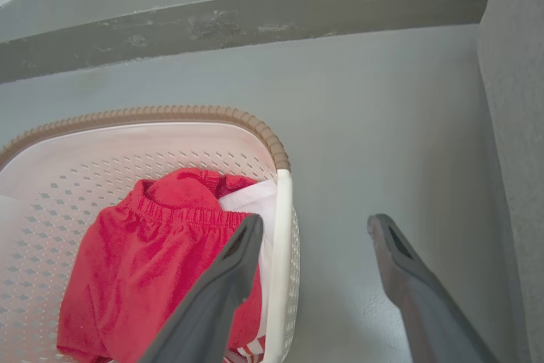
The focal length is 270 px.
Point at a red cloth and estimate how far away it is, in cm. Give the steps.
Pixel: (156, 238)
Edge pixels: (68, 354), (206, 170)
Span in pixels = √((206 - 68)² + (354 - 170)²) = 230 px
Real span ≈ 21.3 cm
Distance from the camera = focal length · real span / span in pixels = 270 · 21.3 / 230 = 25.0 cm
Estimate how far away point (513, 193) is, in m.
0.156
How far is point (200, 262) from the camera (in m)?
0.225
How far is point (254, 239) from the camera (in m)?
0.097
